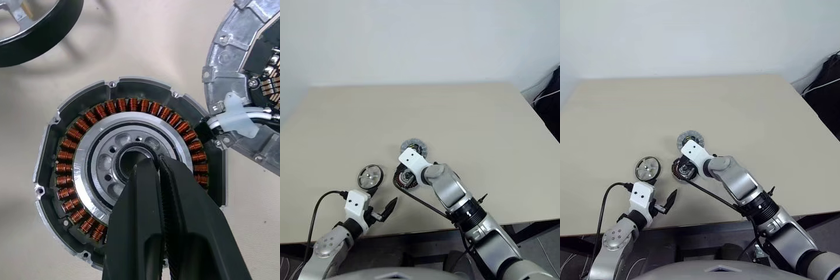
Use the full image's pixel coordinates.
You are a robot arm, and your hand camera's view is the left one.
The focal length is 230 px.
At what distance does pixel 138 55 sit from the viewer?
15.7 centimetres

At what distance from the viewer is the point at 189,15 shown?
173mm

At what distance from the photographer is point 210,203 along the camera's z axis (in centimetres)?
7.0

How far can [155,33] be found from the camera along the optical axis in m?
0.164

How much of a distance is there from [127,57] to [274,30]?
0.086 m

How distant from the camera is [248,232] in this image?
0.136 m

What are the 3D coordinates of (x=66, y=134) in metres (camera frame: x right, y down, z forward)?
(-0.036, -0.003, 0.112)

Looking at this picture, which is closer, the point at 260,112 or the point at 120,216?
the point at 120,216

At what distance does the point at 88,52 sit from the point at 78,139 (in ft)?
0.232

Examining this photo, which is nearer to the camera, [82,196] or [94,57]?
[82,196]

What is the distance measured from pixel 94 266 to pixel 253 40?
119 mm

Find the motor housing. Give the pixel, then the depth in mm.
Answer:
[68,176], 108 mm

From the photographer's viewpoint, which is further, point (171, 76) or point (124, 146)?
point (171, 76)

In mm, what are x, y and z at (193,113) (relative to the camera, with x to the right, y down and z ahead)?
(28, -15, 125)

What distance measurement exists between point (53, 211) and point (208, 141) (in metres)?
0.084

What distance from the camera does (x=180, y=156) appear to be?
0.117 m

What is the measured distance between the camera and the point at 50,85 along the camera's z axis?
14.2 cm

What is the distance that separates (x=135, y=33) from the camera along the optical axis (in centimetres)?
16.2
